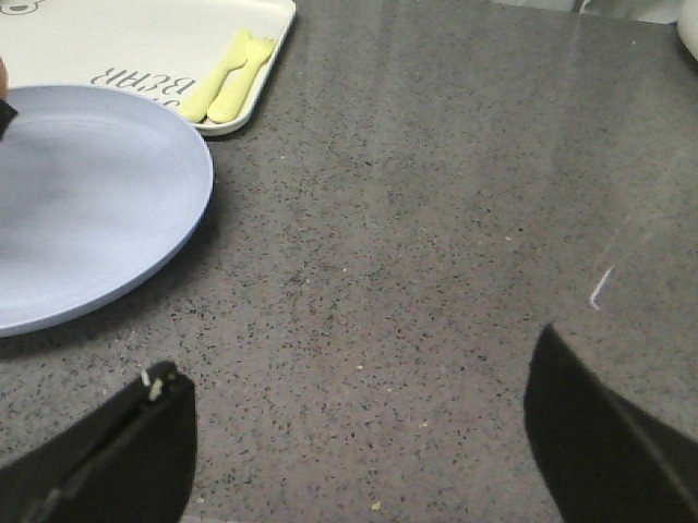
The plate at (107, 171): nearer than 8 inches to the end effector's fingertips? Yes or no?
Answer:
no
